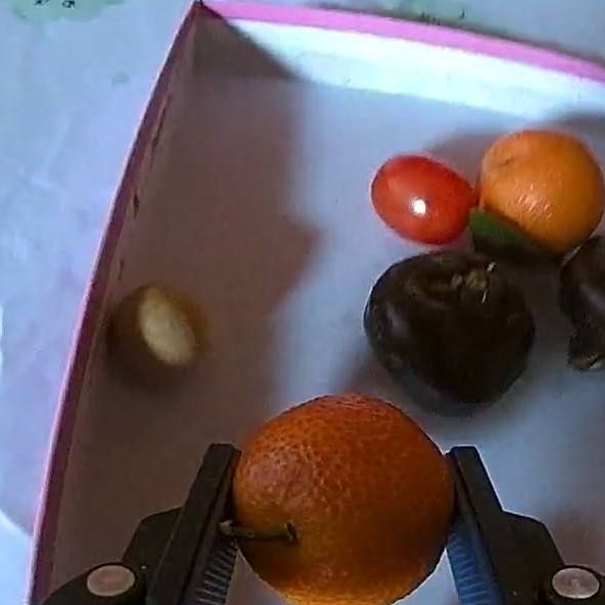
Would the orange seen at (341, 470) need a longer hook than the tomato seen at (420, 195) to pull it in to the camera?
no

Cutting a taut straight cable from the camera to each object, which object, the tomato seen at (420, 195) or the orange seen at (341, 470), gets the shorter cable?
the orange

Working up from the photo's lower edge, would the orange seen at (341, 470) be met sooner than the tomato seen at (420, 195)?
yes

